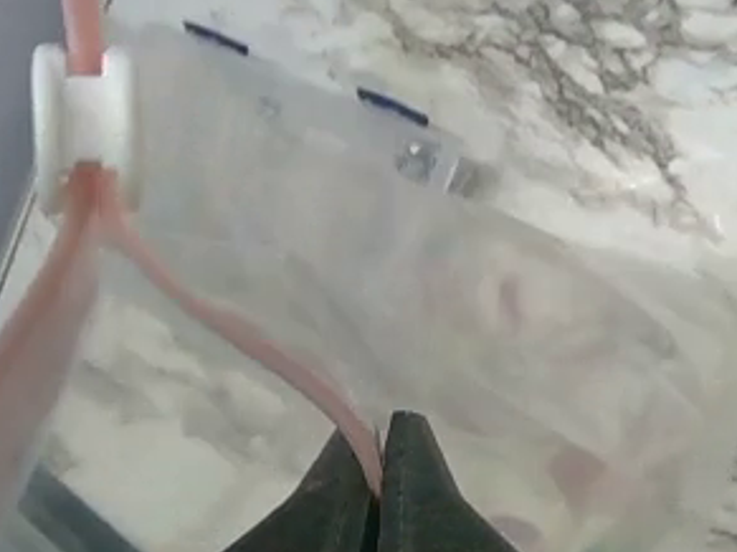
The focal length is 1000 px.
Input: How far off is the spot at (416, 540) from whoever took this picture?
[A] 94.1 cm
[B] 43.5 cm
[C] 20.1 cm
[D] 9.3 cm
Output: [D] 9.3 cm
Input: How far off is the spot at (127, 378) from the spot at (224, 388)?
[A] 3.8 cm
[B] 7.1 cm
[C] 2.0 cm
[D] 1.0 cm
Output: [B] 7.1 cm
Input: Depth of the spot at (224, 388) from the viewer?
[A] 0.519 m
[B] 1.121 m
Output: [A] 0.519 m
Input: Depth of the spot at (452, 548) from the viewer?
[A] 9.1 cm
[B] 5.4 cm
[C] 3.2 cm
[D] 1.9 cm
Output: [A] 9.1 cm
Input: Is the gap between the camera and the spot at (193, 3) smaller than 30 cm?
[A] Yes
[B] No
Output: [B] No
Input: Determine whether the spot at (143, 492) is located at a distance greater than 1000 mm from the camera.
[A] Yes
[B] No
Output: [B] No
